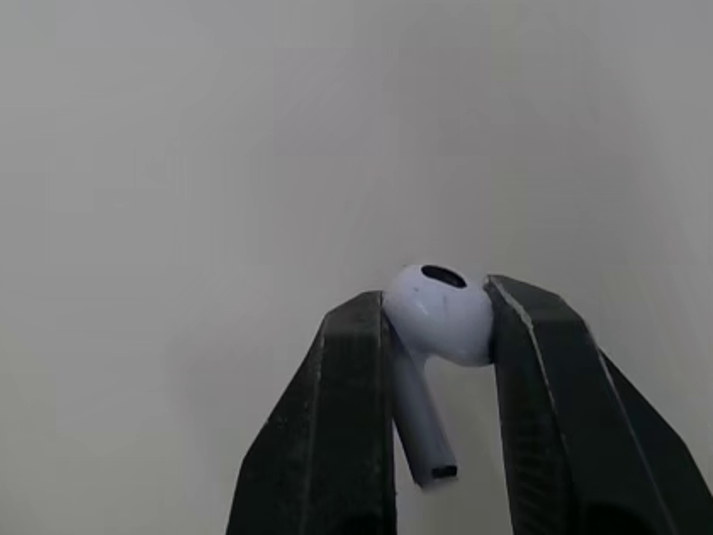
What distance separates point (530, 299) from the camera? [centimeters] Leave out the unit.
8.6
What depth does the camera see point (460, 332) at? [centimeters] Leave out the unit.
9.0
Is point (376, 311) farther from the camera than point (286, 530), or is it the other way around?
point (376, 311)
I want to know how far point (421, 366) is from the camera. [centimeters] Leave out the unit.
9.4
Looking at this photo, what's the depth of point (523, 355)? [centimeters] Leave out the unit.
7.7
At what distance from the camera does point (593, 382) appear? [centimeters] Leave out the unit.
7.0
